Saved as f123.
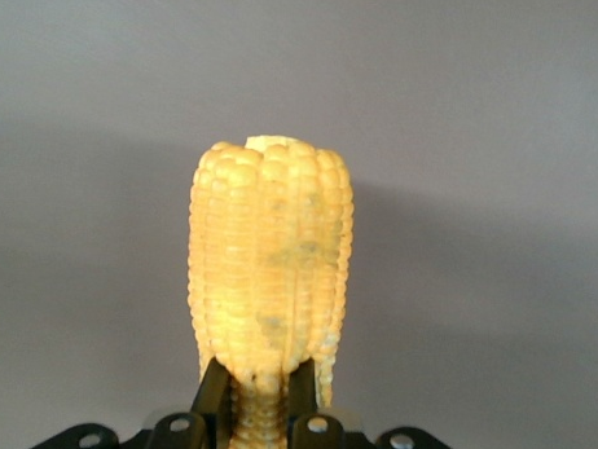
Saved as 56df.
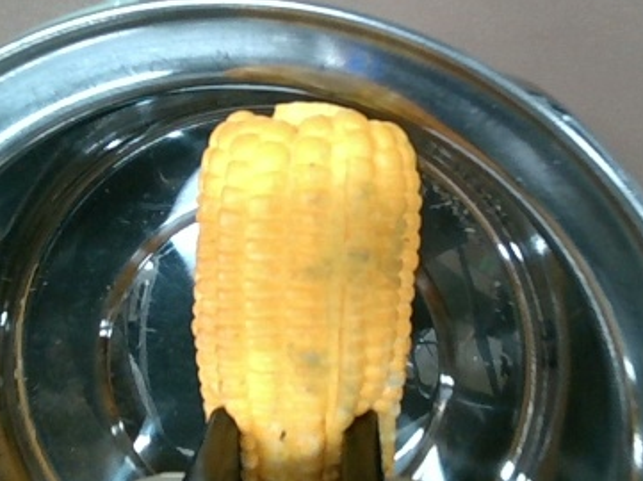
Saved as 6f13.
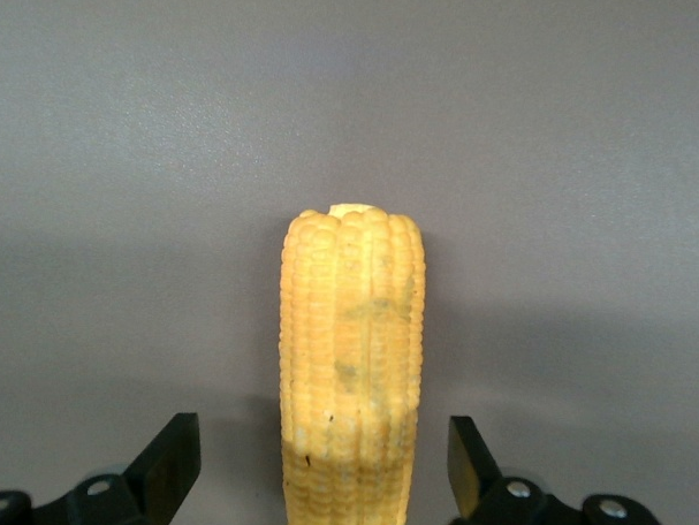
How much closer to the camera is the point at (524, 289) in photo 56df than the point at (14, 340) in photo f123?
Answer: 7.4 cm
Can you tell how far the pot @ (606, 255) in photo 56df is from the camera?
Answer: 16.1 cm
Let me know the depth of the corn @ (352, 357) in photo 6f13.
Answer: 13.8 cm
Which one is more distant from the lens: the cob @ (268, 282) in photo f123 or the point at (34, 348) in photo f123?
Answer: The point at (34, 348) in photo f123
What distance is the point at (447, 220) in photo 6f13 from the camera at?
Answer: 18.1 cm
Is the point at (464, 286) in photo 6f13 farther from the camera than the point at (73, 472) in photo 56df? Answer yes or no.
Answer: No
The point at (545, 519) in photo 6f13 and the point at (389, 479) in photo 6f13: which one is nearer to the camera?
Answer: The point at (545, 519) in photo 6f13
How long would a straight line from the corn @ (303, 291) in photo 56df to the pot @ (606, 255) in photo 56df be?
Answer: 7.2 cm
